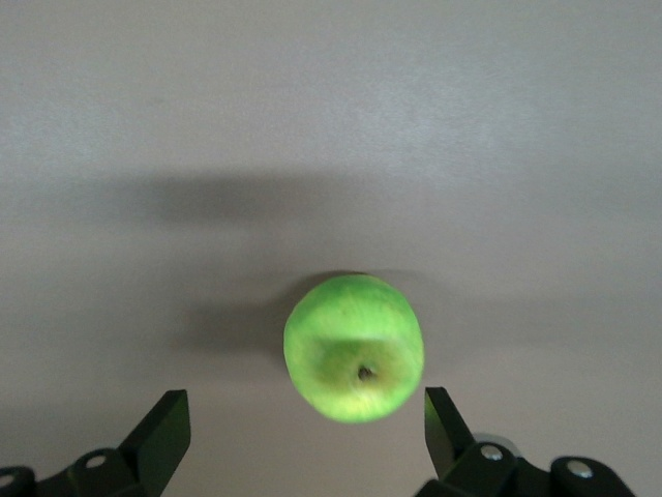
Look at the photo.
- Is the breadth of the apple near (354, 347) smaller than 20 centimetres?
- Yes
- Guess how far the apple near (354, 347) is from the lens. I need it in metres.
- 0.198 metres or so.
